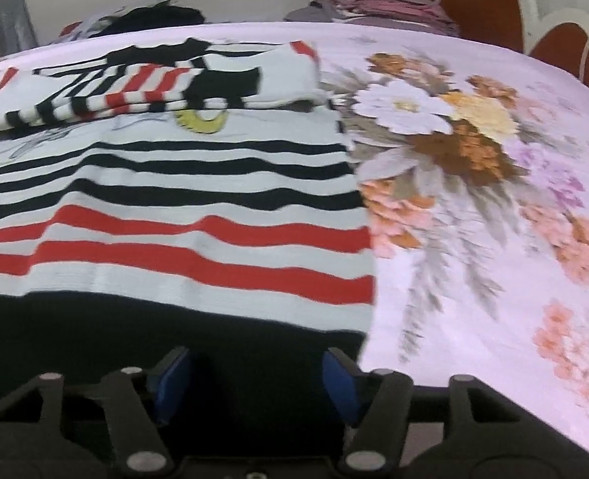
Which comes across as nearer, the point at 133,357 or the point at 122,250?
the point at 133,357

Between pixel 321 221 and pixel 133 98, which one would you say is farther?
pixel 133 98

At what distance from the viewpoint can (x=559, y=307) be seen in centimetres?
21.5

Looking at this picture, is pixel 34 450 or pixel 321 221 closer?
pixel 34 450

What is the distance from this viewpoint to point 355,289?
0.209 meters

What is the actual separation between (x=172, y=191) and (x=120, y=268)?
80mm

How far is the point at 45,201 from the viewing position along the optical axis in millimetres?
240

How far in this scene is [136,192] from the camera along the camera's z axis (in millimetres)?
250

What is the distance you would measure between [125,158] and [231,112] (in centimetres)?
11.4

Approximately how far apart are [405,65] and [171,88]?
0.357 m

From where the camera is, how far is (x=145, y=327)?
17.5 centimetres

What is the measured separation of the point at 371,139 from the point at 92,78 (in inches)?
13.78

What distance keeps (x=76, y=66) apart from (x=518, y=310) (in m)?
0.623

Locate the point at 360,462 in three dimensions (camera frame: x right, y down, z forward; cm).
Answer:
(1.2, 3.8, 5.4)

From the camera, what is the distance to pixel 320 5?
1283 mm

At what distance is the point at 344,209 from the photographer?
0.841 feet

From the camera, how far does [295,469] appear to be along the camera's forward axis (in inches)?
2.12

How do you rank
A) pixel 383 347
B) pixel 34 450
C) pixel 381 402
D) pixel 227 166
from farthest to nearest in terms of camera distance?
pixel 227 166
pixel 383 347
pixel 381 402
pixel 34 450

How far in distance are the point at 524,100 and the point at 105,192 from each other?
1.967 ft

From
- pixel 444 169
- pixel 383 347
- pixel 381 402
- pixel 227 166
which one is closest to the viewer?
pixel 381 402

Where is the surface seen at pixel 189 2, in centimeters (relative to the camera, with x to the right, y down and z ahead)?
(-52.4, -129.9, 165.2)

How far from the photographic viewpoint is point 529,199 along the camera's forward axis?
302mm

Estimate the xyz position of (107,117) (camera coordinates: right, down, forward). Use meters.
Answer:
(-0.191, -0.132, 0.338)
